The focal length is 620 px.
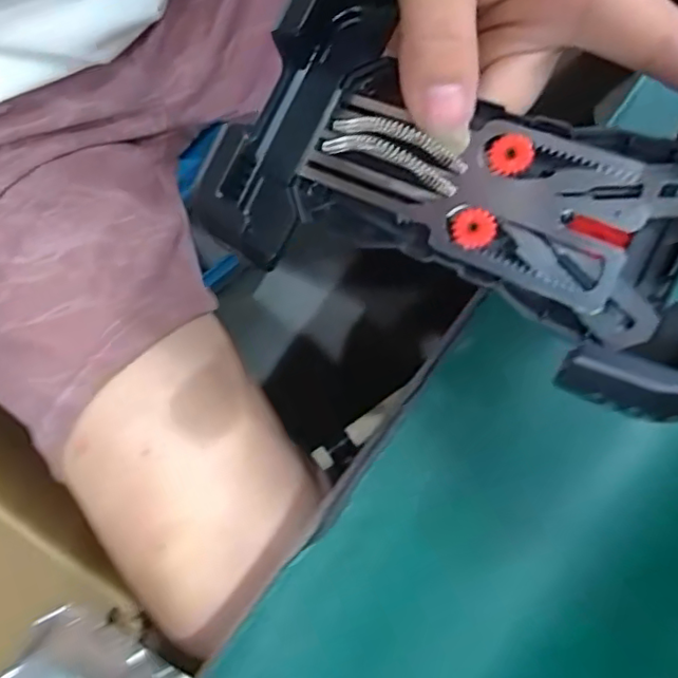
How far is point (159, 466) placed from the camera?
0.270m

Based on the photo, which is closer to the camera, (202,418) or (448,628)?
(448,628)

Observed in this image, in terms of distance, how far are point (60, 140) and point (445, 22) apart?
26.8 centimetres

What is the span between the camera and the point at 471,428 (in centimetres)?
25.6

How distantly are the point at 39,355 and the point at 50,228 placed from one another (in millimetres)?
72

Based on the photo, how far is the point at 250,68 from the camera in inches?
16.31

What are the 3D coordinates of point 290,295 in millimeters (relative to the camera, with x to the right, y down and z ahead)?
(-85, -76, 1018)

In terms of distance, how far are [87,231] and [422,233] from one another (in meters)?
0.217

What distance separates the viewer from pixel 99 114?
362 mm

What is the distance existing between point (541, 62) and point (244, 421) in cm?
19.2

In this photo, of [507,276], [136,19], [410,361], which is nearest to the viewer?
[507,276]

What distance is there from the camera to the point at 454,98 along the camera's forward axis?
0.181 meters

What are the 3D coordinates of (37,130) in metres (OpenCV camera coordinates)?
(-0.179, -0.123, 0.336)

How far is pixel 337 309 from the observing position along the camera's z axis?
1.017m

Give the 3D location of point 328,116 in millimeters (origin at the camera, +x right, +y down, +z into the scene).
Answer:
(-4, -73, 198)

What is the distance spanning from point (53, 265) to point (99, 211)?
0.156ft

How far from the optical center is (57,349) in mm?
295

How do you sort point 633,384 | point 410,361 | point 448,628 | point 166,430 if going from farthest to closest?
point 410,361, point 166,430, point 448,628, point 633,384

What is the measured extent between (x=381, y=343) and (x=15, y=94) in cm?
72.4

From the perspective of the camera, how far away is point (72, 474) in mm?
293

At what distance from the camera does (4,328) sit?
29.7 cm

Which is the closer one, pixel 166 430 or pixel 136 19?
pixel 166 430

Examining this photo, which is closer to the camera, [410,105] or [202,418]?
[410,105]
